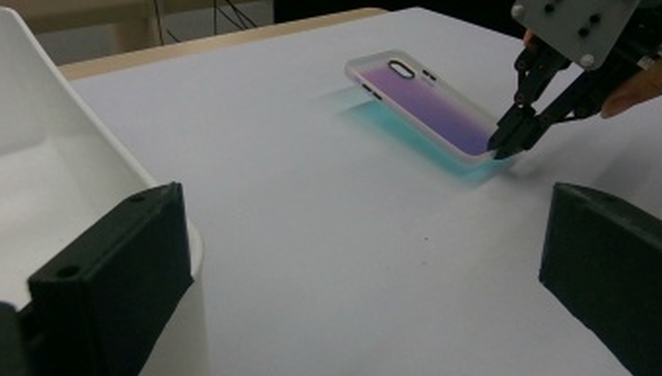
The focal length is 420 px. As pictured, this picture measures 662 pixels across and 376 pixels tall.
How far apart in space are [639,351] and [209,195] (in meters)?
0.243

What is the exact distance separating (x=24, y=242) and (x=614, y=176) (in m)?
0.411

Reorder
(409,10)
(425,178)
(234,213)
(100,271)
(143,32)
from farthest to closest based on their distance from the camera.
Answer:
1. (143,32)
2. (409,10)
3. (425,178)
4. (234,213)
5. (100,271)

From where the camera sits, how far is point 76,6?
4.690 feet

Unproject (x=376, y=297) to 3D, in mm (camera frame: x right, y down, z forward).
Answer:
(24, 57, 222)

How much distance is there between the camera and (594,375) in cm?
19.7

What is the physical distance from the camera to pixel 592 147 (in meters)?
0.369

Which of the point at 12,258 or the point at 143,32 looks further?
the point at 143,32

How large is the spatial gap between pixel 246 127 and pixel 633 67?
0.269m

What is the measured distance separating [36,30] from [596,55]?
1.706m

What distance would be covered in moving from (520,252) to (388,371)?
12.1cm

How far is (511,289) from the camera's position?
9.23 inches

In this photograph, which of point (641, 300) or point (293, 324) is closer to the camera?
point (641, 300)

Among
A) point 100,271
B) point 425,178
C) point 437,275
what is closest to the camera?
point 100,271

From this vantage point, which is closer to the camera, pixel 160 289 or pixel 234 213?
pixel 160 289

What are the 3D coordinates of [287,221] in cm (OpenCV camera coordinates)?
(-2.7, 2.0, 26.3)

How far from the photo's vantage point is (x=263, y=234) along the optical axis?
0.823ft

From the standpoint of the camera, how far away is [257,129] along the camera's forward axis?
13.65 inches

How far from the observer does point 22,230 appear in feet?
0.787

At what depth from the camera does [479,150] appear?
0.315 m

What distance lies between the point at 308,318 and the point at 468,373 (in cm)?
7.7

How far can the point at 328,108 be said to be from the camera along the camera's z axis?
0.388 meters

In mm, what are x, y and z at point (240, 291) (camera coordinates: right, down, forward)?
(-46, 52, 217)
